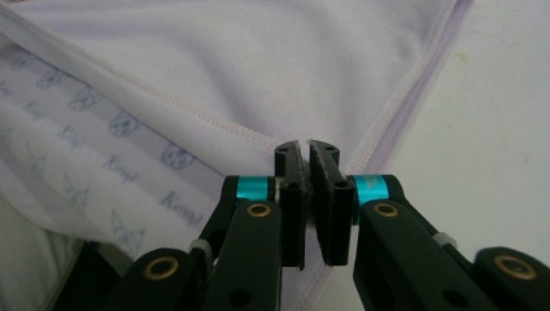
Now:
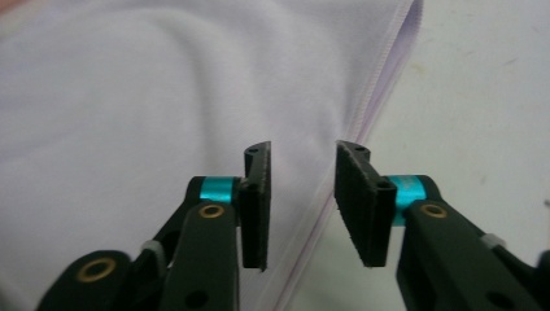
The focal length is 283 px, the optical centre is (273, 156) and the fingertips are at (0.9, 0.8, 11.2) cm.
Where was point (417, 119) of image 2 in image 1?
[461, 103]
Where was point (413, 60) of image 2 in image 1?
[457, 49]
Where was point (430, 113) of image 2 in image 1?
[474, 97]
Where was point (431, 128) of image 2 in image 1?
[475, 112]
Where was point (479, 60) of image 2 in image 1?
[523, 51]
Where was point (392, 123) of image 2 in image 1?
[437, 105]
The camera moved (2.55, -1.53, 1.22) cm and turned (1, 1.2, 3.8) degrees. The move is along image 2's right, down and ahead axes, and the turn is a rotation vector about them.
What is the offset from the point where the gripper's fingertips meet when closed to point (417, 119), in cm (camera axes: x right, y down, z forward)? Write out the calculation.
Same point in image 1: (461, 103)
Lens distortion: small
Without the rotation = (461, 103) rotated by (-1, -1.2, -3.8) degrees = (448, 97)
Disparity in x = 448 - 417 = 31 px
Pixels from centre = 448 - 273 = 175 px
Depth = (focal length * move right - pixels from centre * move ahead) / disparity = (283 * 2.55 - 175 * 1.22) / 31 = (721.65 - 213.5) / 31 = 508.15 / 31 = 16.4 cm
Right of the camera = (x - centre x) * depth / focal length = (417 - 273) * 16.4 / 283 = 8.3 cm
Down from the camera = (y - centre y) * depth / focal length = (119 - 156) * 16.4 / 283 = -2.1 cm
Offset = (right, down, depth) - fingertips = (8.3, -2.1, 16.4) - (0.9, 0.8, 11.2) = (7.4, -2.9, 5.2) cm
Would closing now pinch that exact spot? no
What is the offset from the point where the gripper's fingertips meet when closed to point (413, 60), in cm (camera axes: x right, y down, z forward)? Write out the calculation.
Same point in image 1: (457, 49)
Lens distortion: small
Without the rotation = (457, 49) rotated by (-1, -1.2, -3.8) degrees = (440, 44)
Disparity in x = 440 - 413 = 27 px
Pixels from centre = 440 - 273 = 167 px
Depth = (focal length * move right - pixels from centre * move ahead) / disparity = (283 * 2.55 - 167 * 1.22) / 27 = (721.65 - 203.74) / 27 = 517.91 / 27 = 19.2 cm
Right of the camera = (x - centre x) * depth / focal length = (413 - 273) * 19.2 / 283 = 9.5 cm
Down from the camera = (y - centre y) * depth / focal length = (60 - 156) * 19.2 / 283 = -6.5 cm
Offset = (right, down, depth) - fingertips = (9.5, -6.5, 19.2) - (0.9, 0.8, 11.2) = (8.6, -7.3, 8.0) cm
Would closing now pinch that exact spot? no
